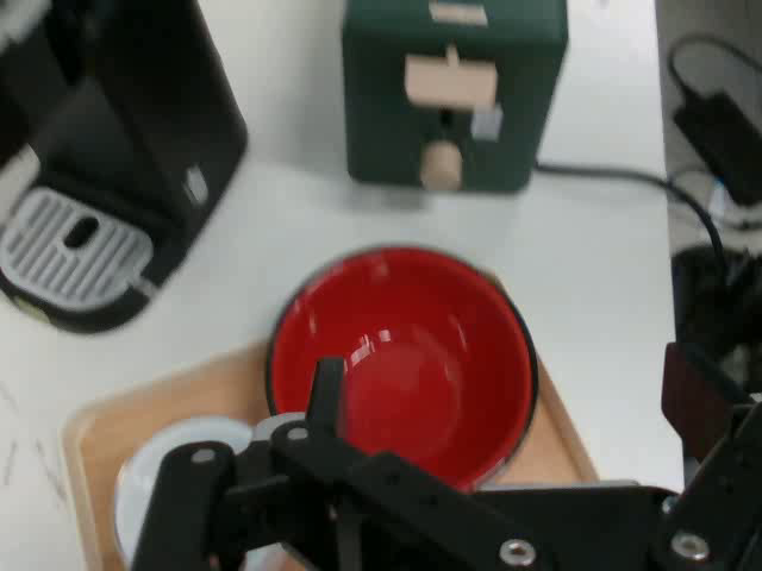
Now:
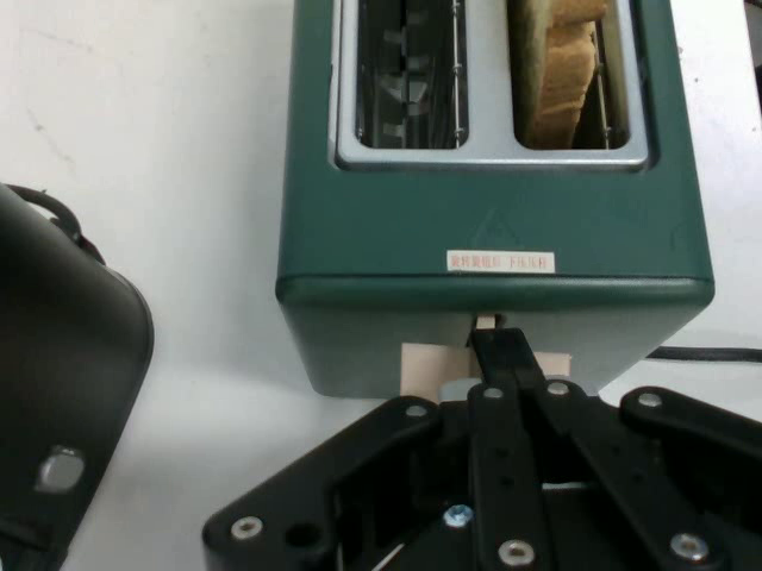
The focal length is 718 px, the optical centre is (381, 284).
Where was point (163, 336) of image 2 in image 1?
[253, 141]
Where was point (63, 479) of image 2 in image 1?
[197, 193]
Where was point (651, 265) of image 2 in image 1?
[537, 23]
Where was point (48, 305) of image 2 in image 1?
[205, 68]
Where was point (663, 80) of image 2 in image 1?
out of view
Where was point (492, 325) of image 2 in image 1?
[454, 55]
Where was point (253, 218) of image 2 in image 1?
[314, 79]
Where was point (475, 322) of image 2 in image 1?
[446, 57]
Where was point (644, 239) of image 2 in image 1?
[535, 12]
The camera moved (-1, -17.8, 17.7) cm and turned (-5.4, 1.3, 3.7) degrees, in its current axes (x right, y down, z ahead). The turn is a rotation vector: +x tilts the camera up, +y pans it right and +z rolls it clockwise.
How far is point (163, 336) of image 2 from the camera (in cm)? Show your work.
Match in image 1: (253, 141)
Lens distortion: small
With the camera's turn undone = (253, 141) rotated by (5.4, -1.3, -3.7) degrees = (221, 78)
Disparity in y = 78 − 336 = -258 px
Pixels from centre = 78 − 284 = -206 px
Depth = (focal length × move down − pixels from centre × move ahead) ÷ disparity = (718 × (-17.8) − (-206) × 17.7) ÷ (-258) = (-12780.4 − (-3646.2)) ÷ (-258) = -9134.2 ÷ (-258) = 35.4 cm
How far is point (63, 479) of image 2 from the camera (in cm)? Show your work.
Match in image 1: (197, 193)
Lens distortion: small
With the camera's turn undone = (197, 193) rotated by (5.4, -1.3, -3.7) degrees = (169, 135)
Disparity in y = 135 − 479 = -344 px
Pixels from centre = 135 − 284 = -149 px
Depth = (focal length × move down − pixels from centre × move ahead) ÷ disparity = (718 × (-17.8) − (-149) × 17.7) ÷ (-344) = (-12780.4 − (-2637.3)) ÷ (-344) = -10143.1 ÷ (-344) = 29.5 cm
